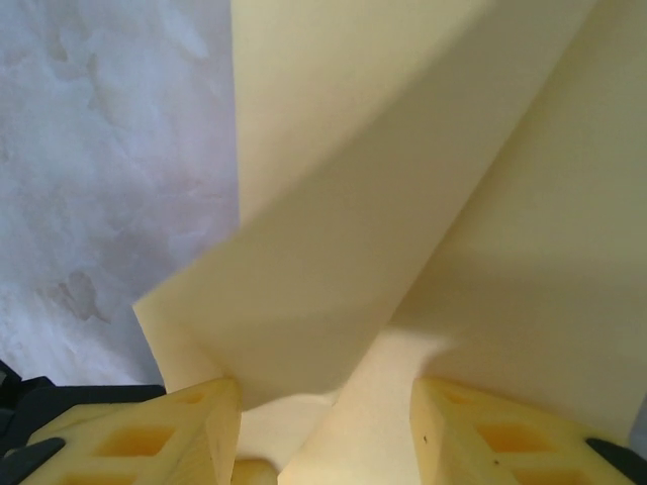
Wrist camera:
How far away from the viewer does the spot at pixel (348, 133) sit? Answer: roughly 7.9 cm
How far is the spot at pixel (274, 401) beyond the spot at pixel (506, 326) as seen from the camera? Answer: roughly 2.8 cm
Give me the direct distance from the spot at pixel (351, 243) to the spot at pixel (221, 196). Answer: roughly 4.4 cm
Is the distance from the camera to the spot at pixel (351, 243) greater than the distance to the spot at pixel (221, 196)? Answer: no
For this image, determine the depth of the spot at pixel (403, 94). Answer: roughly 7.1 cm
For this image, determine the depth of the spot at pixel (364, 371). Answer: roughly 9.5 cm
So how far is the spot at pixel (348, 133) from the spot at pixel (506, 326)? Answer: roughly 4.8 cm
